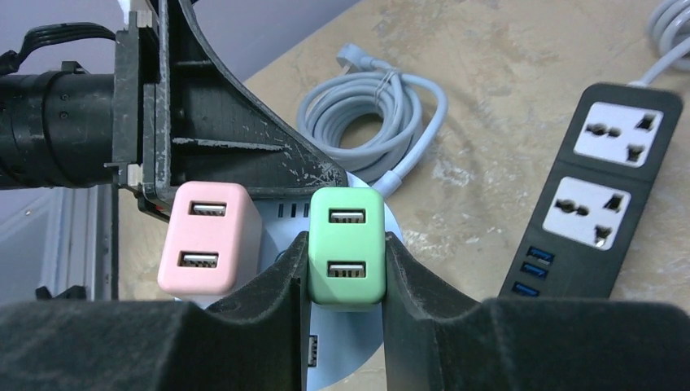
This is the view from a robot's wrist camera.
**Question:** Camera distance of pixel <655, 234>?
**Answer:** Approx. 21 cm

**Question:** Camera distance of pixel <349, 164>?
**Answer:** Approx. 29 cm

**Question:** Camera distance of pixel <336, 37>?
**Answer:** Approx. 39 cm

